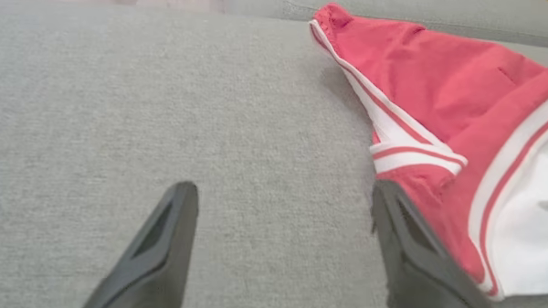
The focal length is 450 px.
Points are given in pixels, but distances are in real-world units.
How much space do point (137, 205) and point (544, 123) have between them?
0.220 meters

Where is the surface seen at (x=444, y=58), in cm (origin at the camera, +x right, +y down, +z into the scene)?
(11.3, -6.3, 29.2)

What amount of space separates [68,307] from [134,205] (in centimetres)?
5.5

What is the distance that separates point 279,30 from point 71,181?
24.5cm

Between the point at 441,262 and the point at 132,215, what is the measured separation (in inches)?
6.16

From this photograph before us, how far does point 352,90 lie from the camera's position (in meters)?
0.315

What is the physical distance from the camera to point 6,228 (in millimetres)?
190

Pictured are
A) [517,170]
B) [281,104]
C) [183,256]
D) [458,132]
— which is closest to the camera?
[183,256]

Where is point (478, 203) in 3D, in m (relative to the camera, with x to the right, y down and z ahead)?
(0.103, 0.025, 0.222)

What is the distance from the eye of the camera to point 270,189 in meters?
0.227

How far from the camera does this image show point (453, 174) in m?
0.216

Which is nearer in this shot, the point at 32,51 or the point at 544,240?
the point at 544,240

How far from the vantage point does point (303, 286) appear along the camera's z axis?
188mm

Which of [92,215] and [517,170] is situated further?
[517,170]

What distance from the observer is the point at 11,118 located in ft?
0.806

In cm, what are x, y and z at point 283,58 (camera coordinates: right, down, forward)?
(0.8, -7.4, 34.6)

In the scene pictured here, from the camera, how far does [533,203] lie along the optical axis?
0.218 meters

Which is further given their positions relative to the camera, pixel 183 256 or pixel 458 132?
pixel 458 132

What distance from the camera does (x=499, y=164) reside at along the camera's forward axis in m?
0.231

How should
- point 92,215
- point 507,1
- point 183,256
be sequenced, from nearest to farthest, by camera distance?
point 183,256, point 92,215, point 507,1

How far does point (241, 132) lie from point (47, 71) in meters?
0.137

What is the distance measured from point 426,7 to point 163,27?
1.398 ft

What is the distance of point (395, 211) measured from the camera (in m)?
0.092
